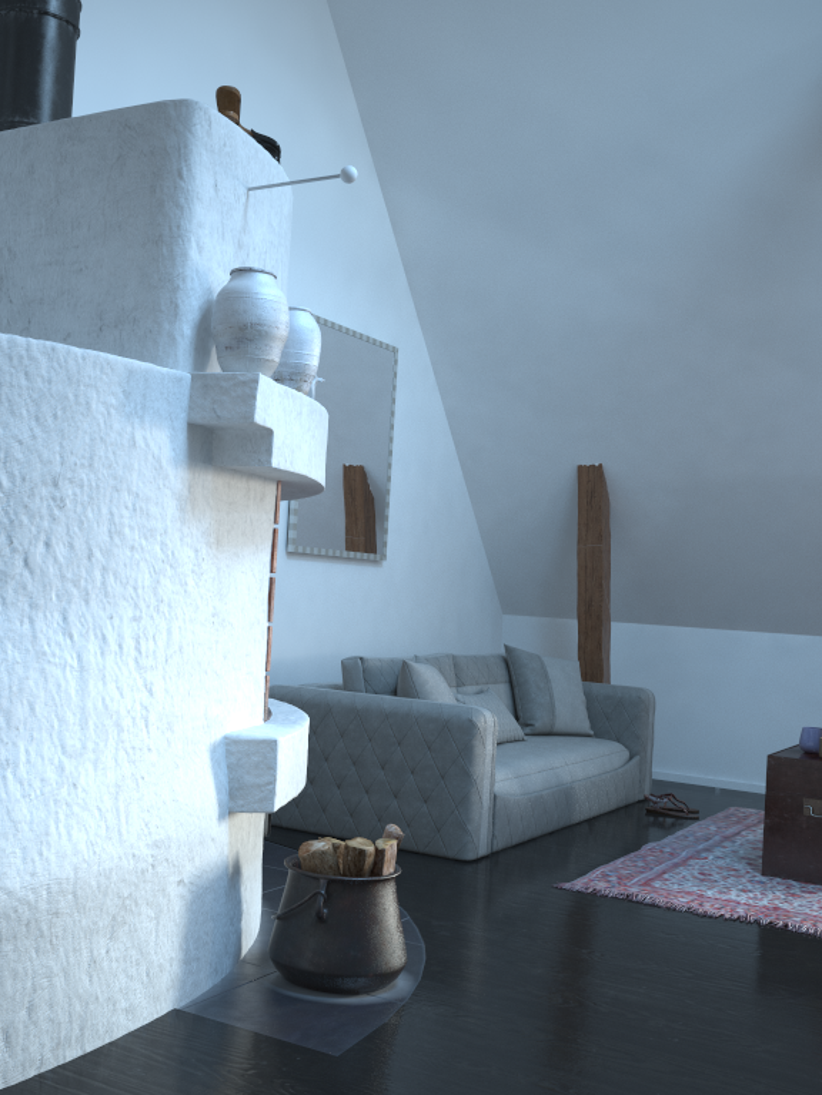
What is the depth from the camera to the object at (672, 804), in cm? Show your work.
Edges: (646, 803), (698, 810)
Actual size parallel to the image plane ≈ 27.4 cm
Size in pixels = sqrt((698 - 646)^2 + (810 - 803)^2) = 52 px
Focal length ≈ 1270 px
Distance from the camera = focal length * actual size / size in pixels = 1270 * 27.4 / 52 = 669.2 cm
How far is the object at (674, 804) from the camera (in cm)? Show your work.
Edges: (645, 805), (698, 810)
Actual size parallel to the image plane ≈ 28.0 cm
Size in pixels = sqrt((698 - 645)^2 + (810 - 805)^2) = 53 px
Distance from the camera = focal length * actual size / size in pixels = 1270 * 28.0 / 53 = 670.9 cm
